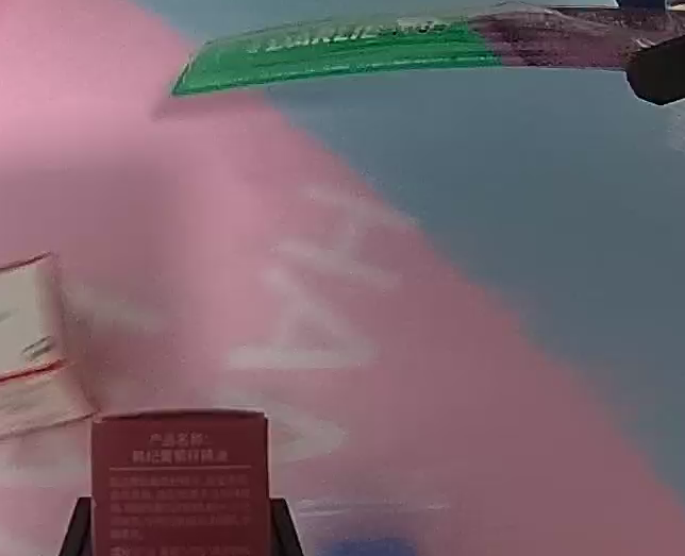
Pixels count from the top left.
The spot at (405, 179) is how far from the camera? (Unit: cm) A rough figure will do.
26

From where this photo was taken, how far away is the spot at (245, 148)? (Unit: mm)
259

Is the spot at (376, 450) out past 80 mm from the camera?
yep

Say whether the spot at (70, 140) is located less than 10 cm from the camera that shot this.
nope

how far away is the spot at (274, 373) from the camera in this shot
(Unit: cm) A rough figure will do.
21

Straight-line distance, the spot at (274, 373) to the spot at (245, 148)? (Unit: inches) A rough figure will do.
4

